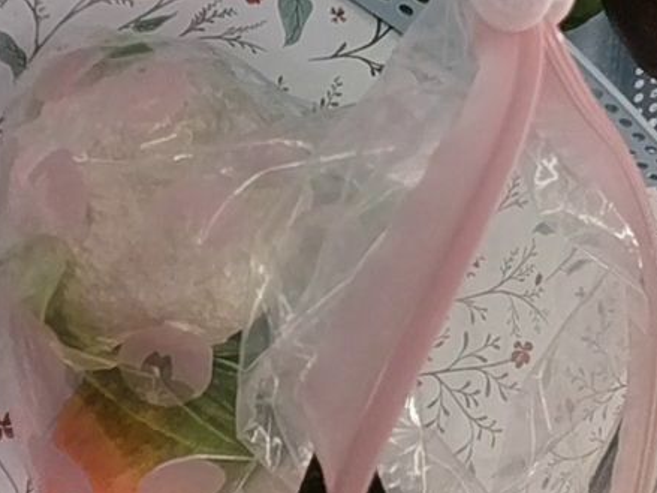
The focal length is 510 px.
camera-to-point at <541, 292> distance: 302 mm.
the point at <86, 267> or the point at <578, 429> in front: The point at <86, 267>.
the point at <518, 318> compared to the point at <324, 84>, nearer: The point at <324, 84>.
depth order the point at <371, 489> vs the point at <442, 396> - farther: The point at <442, 396>.
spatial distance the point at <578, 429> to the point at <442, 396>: 128 mm.
